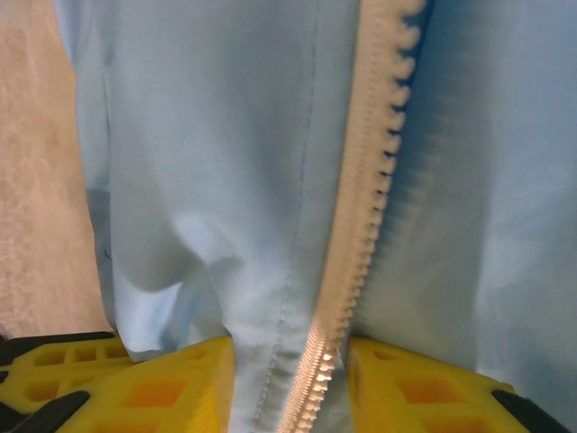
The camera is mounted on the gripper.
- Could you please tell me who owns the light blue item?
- I'm sorry, but the photo can't show who owns it.
- i need the depth for the spot at pixel (363, 349)
(Unit: centimetres)
- 8.1 centimetres
- How far off is the spot at pixel (26, 271) from whoever took this picture in centimetres?
- 27.3 centimetres
- Work out how far the zipper located at (365, 216) is from the spot at pixel (415, 183). (Unit: centimetres)
- 1.2 centimetres
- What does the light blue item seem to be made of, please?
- Smooth woven fabric, it seems.
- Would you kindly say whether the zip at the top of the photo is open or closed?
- It appears to be open there, with its teeth exposed along the edge.
